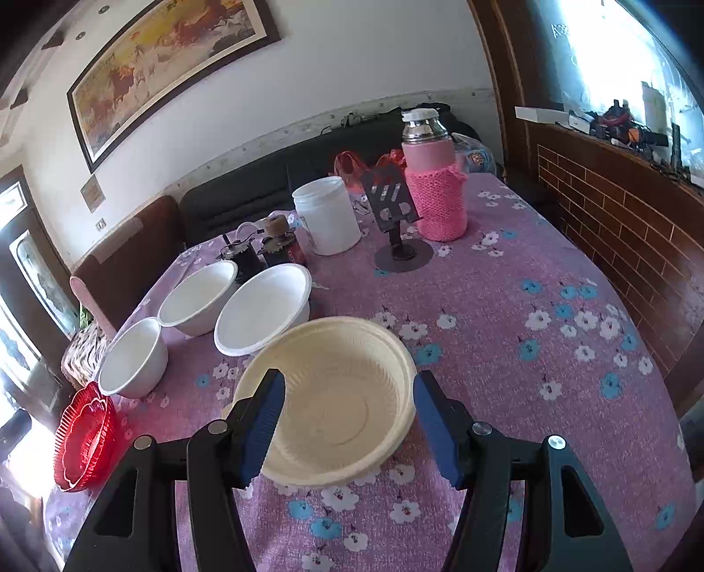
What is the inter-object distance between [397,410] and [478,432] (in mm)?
131

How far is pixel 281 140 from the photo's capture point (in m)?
1.424

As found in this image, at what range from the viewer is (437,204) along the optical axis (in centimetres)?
33.0

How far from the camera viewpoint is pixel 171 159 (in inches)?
56.46

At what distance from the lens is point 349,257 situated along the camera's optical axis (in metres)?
0.406

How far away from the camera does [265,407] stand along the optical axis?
92 mm

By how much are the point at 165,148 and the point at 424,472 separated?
2.202m

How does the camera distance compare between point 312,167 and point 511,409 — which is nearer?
point 511,409

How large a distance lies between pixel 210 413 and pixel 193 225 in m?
1.614

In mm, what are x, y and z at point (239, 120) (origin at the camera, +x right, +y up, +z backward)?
(-688, 1162, -1321)

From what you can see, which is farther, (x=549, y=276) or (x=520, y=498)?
(x=549, y=276)

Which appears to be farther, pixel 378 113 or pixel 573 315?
pixel 378 113

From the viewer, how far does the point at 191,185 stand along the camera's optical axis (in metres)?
1.573

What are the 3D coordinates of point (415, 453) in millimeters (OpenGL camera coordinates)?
(51, -113, -177)

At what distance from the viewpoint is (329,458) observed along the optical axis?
19.2cm

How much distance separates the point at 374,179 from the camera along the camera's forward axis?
12.52 inches

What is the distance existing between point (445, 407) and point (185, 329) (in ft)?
1.179

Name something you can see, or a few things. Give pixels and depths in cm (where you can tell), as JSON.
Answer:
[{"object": "pink-sleeved flask", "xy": [434, 185], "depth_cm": 31.1}, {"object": "brick-patterned counter", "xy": [616, 220]}, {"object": "cream bowl", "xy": [335, 401], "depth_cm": 23.2}, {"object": "black stand", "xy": [396, 220], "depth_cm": 33.4}, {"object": "white jar", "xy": [328, 216], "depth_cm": 38.4}]
